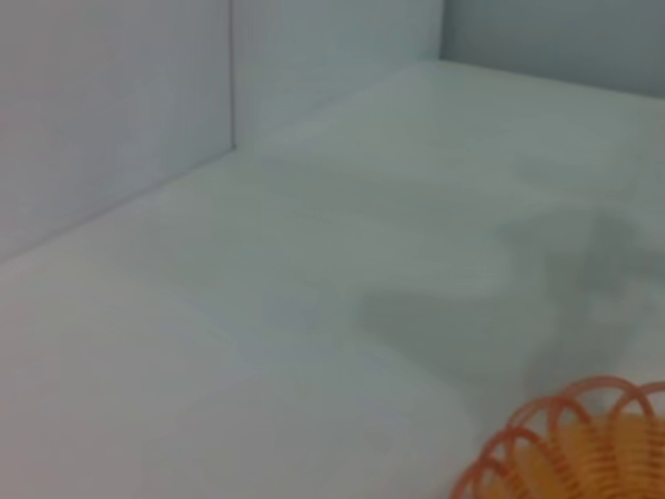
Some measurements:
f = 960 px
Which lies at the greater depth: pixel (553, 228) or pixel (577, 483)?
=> Comparing pixel (553, 228) with pixel (577, 483), the object at greater depth is pixel (553, 228).
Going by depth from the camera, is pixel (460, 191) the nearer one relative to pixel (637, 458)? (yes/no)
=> no
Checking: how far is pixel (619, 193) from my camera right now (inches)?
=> The camera is separated from pixel (619, 193) by 26.4 in.
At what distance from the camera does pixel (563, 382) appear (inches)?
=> From the lens, pixel (563, 382) is about 18.2 in away.
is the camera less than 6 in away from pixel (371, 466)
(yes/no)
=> no
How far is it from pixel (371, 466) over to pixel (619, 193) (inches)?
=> The 3D distance between pixel (371, 466) and pixel (619, 193) comes to 13.7 in.
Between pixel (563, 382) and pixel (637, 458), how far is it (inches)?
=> A string stretched from pixel (637, 458) to pixel (563, 382) would measure 3.8 in.
